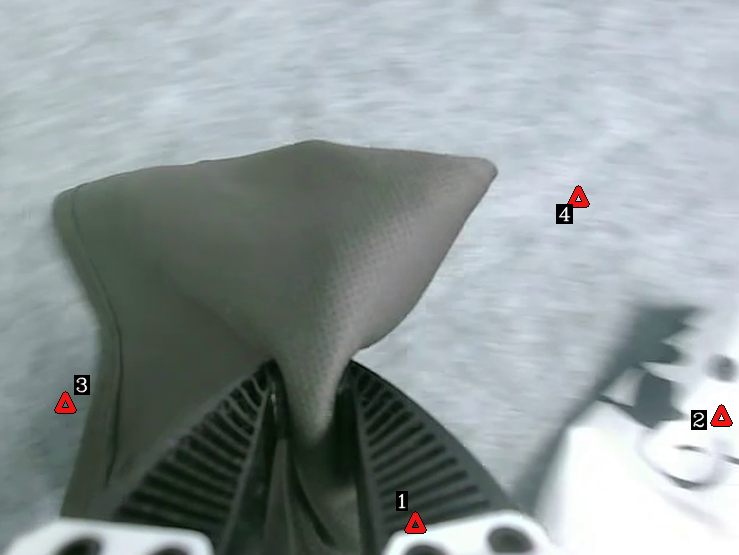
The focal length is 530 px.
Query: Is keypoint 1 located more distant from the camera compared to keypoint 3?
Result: No.
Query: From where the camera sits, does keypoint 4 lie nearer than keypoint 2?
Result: No.
